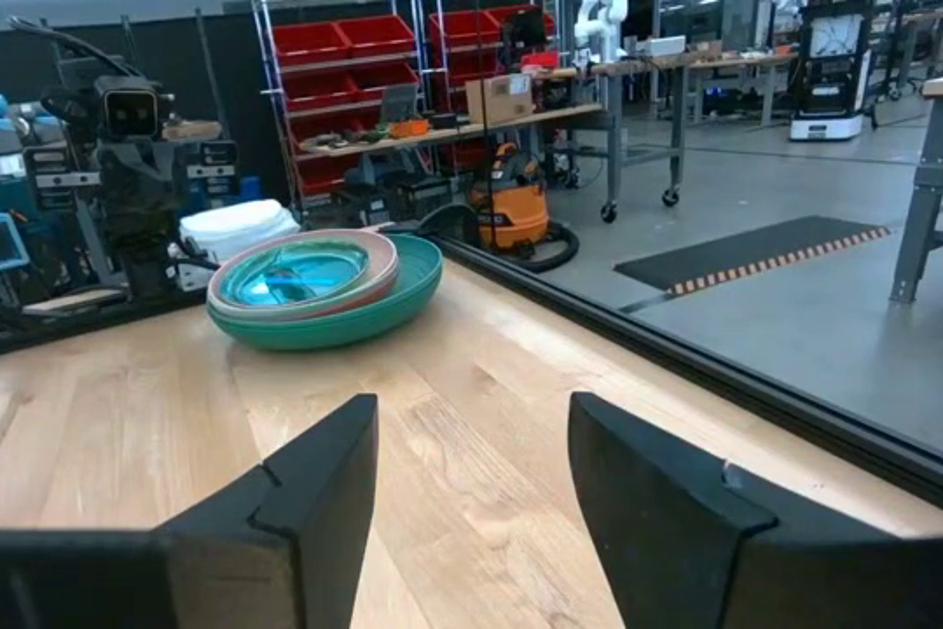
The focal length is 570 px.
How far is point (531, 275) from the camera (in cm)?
60.9
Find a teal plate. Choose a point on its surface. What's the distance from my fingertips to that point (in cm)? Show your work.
Where the fingertips would meet: pixel (471, 415), depth ≈ 10.9 cm
Teal plate: pixel (302, 271), depth ≈ 61.0 cm
Ahead = object depth - fingertip depth = 61.0 - 10.9 = 50.1 cm
Right of the fingertips ≈ -13.3 cm
Down from the fingertips ≈ -6.9 cm
Straight-line distance = √(ahead² + right² + down²) = √(50.1² + (-13.3)² + (-6.9)²) = 52.3 cm
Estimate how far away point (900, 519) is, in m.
0.28
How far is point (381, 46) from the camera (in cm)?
421.8
